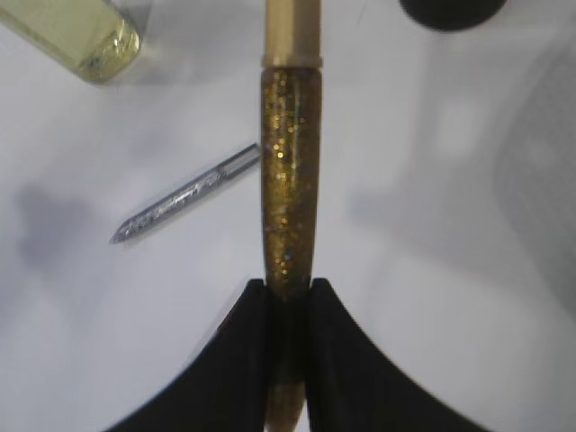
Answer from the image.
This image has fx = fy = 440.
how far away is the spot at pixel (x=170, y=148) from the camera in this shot It's about 34.9 centimetres away.
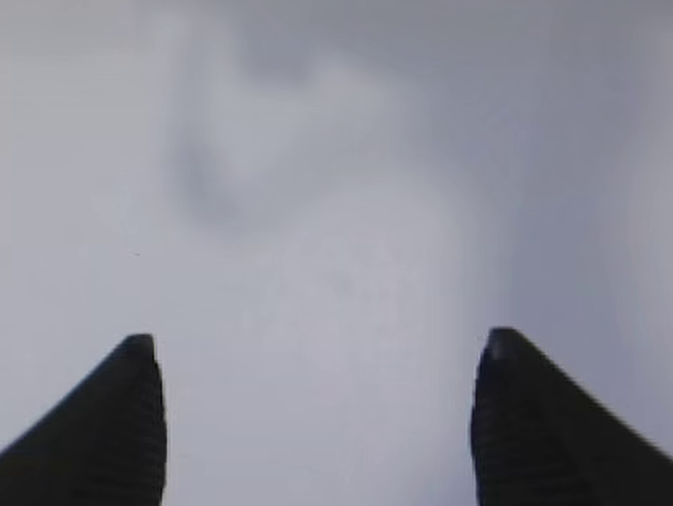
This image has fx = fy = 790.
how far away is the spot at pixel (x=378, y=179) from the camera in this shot It's about 25.2 centimetres away.
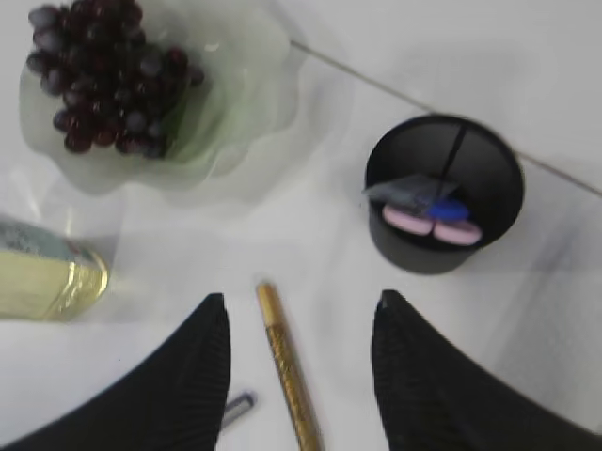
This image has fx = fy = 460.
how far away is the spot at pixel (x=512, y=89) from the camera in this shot It's about 36.6 centimetres away.
